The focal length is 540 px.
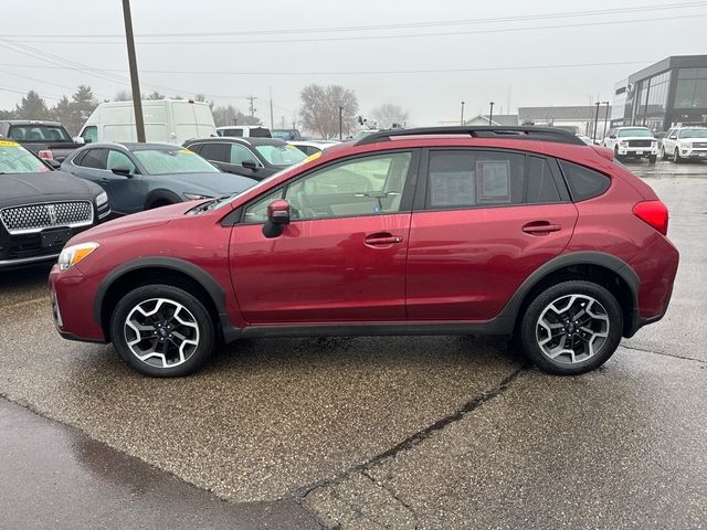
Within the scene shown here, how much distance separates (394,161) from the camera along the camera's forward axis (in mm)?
3736

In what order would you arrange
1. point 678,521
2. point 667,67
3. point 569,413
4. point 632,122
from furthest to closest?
point 632,122 → point 667,67 → point 569,413 → point 678,521

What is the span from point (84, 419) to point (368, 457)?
5.86ft

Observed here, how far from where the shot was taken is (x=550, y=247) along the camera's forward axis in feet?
11.7

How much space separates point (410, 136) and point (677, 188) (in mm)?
16275

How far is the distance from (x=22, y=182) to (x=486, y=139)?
5.48 metres

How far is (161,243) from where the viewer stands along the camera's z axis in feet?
12.0

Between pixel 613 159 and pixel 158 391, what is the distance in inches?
140

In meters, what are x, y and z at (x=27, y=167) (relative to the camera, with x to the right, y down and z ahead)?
(-4.29, -1.28, 7.08)

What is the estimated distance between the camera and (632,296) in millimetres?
3666

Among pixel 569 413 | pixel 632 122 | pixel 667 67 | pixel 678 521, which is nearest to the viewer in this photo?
pixel 678 521

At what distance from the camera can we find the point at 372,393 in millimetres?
3586

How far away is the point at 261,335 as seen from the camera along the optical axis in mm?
3775

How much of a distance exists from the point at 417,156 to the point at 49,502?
289 cm

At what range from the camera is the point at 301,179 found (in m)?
3.72

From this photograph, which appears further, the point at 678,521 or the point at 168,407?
the point at 168,407

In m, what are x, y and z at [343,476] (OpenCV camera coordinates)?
(-0.05, 1.07, 2.72)

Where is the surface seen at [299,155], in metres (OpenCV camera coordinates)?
(-1.25, -2.56, 12.56)

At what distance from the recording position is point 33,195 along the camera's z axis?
6.00m

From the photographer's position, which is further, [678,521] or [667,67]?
[667,67]

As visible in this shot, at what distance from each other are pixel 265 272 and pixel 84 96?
291ft

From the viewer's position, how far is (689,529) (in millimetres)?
2330

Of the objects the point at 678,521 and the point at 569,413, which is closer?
the point at 678,521
